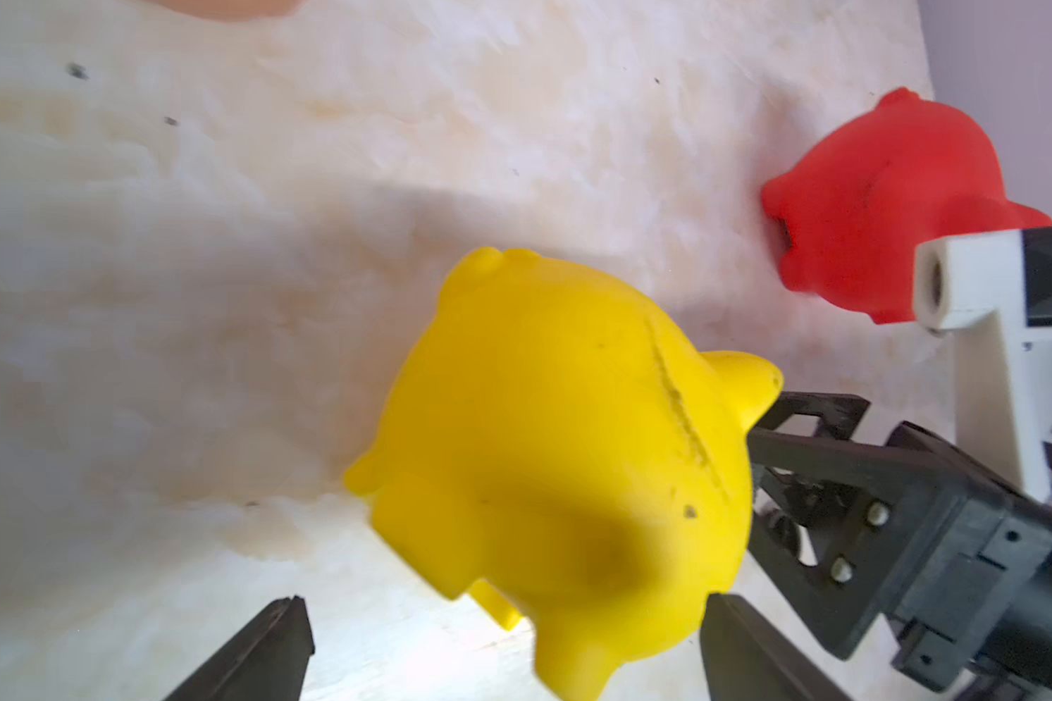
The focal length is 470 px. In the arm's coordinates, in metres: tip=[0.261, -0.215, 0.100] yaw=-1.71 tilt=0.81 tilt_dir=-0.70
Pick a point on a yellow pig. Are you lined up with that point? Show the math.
Yellow pig: pixel (555, 466)
Spot straight below the gripper: (381, 551)
Gap right in the picture ≈ 0.012 m
Gap up in the picture ≈ 0.029 m
Picture right, in the arm's axes = (cos(yaw), sin(yaw)) = (cos(-1.71), sin(-1.71)) = (-0.139, -0.990)
Picture up, in the arm's axes = (-sin(yaw), cos(yaw)) = (0.990, -0.139)
Move = gap right × picture right + gap up × picture up = 0.012 × (-0.139, -0.990) + 0.029 × (0.990, -0.139) = (0.027, -0.016) m
Goal = tip + move = (0.261, -0.215) + (0.027, -0.016) = (0.288, -0.231) m
Length of the move = √(0.027² + (-0.016)²) = 0.031 m
Lined up (within 0.02 m)? 0.031 ≥ 0.02, so no
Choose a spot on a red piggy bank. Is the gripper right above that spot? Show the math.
Red piggy bank: pixel (898, 180)
Spot straight below the gripper: (381, 551)
Gap right in the picture ≈ 0.247 m
Gap up in the picture ≈ 0.166 m
Picture right, in the arm's axes = (cos(yaw), sin(yaw)) = (cos(-1.71), sin(-1.71)) = (-0.139, -0.990)
Picture up, in the arm's axes = (-sin(yaw), cos(yaw)) = (0.990, -0.139)
Move = gap right × picture right + gap up × picture up = 0.247 × (-0.139, -0.990) + 0.166 × (0.990, -0.139) = (0.130, -0.268) m
Goal = tip + move = (0.261, -0.215) + (0.130, -0.268) = (0.391, -0.483) m
Length of the move = √(0.130² + (-0.268)²) = 0.298 m
Lined up (within 0.02 m)? 0.298 ≥ 0.02, so no
